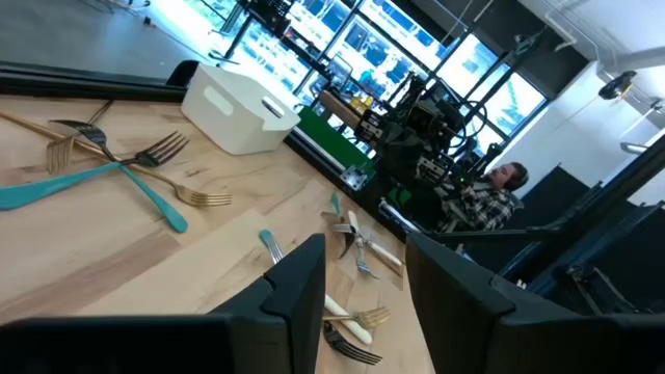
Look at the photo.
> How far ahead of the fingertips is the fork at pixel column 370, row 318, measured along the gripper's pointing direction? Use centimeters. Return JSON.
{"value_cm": 25.2}
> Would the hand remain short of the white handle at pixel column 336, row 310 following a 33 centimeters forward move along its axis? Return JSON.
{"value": false}
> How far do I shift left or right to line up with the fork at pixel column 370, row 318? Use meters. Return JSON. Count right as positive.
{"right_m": 0.033}
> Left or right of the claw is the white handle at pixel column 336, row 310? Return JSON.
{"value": "left"}
